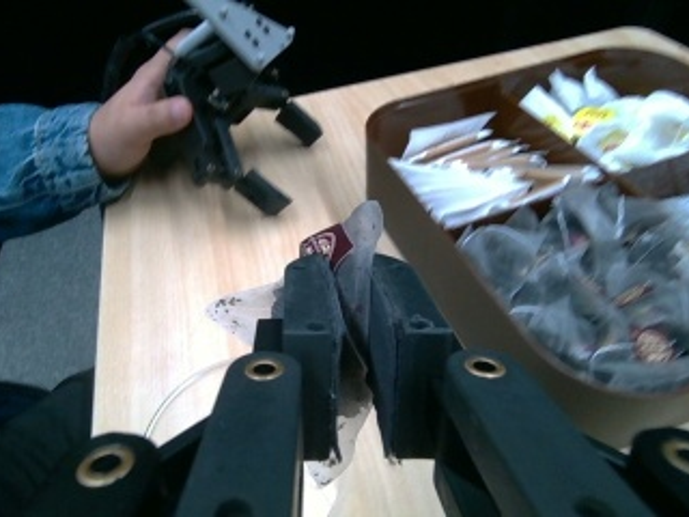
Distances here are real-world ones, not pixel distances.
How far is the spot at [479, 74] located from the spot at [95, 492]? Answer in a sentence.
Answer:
In the real scene, the spot at [479, 74] and the spot at [95, 492] are separated by 0.529 meters, point to point.
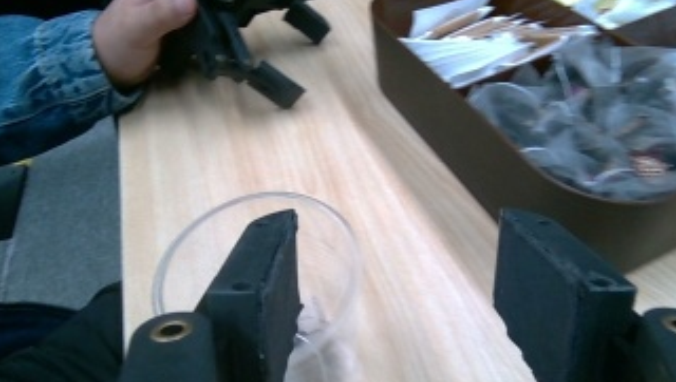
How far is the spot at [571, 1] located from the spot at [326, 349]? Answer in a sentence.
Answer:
In the real scene, the spot at [571, 1] and the spot at [326, 349] are separated by 0.332 meters, point to point.
